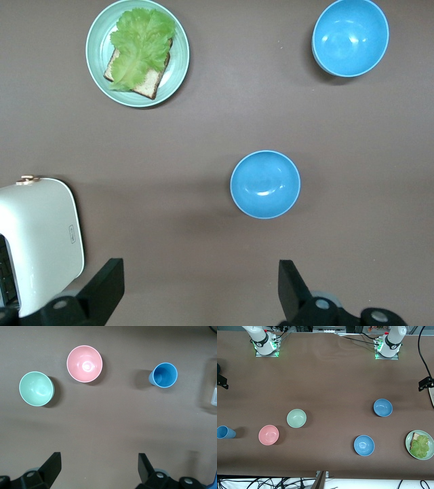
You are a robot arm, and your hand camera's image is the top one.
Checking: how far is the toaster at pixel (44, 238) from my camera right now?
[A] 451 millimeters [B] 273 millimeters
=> [A]
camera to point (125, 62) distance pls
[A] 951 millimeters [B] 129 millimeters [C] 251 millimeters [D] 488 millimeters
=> [D]
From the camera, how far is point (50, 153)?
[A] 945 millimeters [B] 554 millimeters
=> [B]
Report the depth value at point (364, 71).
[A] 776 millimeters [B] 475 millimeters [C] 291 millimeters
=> [B]
